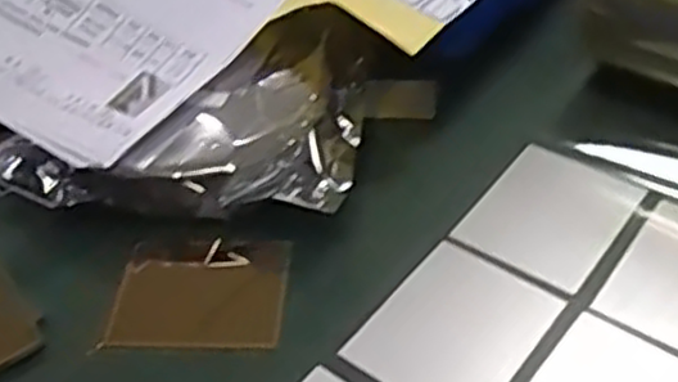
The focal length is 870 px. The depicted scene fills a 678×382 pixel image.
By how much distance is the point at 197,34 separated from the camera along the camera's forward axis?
1.949 ft

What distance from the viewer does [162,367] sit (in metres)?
0.479

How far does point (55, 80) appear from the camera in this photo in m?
0.576

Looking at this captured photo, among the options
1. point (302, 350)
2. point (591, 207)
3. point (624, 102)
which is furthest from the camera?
point (624, 102)

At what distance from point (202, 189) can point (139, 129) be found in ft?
0.182

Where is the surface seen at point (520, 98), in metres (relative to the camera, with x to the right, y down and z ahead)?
(0.127, -0.065, 0.615)

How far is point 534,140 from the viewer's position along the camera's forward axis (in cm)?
58.8

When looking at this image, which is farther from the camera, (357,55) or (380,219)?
(357,55)

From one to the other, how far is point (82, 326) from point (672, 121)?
1.315 ft

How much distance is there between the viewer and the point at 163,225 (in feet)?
1.760

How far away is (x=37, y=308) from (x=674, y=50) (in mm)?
444

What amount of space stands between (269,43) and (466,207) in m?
0.178

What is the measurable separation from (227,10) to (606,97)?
27.1cm

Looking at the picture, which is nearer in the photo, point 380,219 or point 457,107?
point 380,219

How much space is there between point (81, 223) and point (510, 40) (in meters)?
0.343

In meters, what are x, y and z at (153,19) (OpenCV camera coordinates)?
(-0.130, -0.120, 0.601)

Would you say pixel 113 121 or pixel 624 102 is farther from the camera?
pixel 624 102

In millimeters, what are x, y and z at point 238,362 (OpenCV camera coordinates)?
(-54, 90, 472)

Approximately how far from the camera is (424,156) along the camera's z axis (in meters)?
0.578

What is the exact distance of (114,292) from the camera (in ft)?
1.680

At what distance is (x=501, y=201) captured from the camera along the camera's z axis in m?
0.543

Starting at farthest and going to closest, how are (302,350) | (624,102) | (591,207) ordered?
(624,102) → (591,207) → (302,350)

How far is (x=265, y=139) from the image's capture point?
21.34 inches
